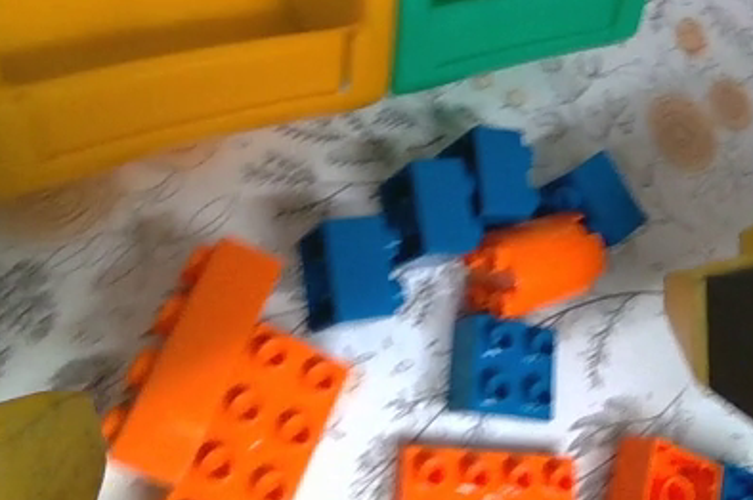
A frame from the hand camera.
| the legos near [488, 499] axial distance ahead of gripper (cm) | 9.6 |
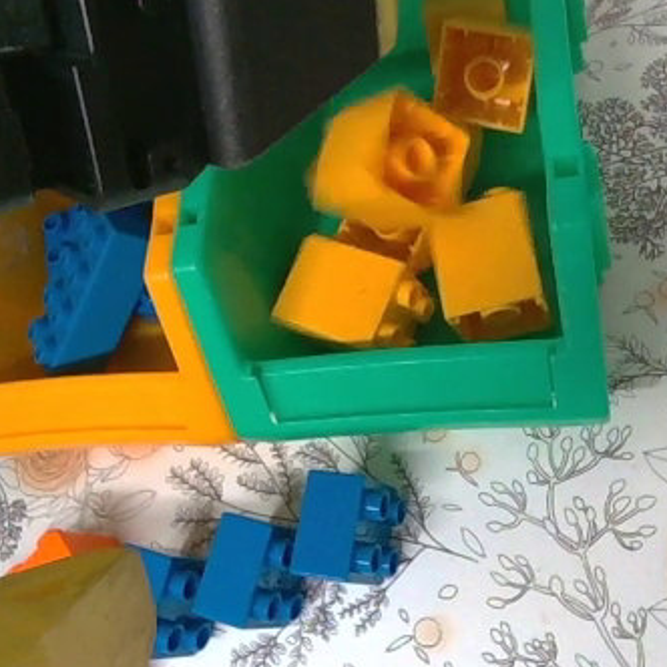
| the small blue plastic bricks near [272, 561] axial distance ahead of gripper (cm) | 11.4 |
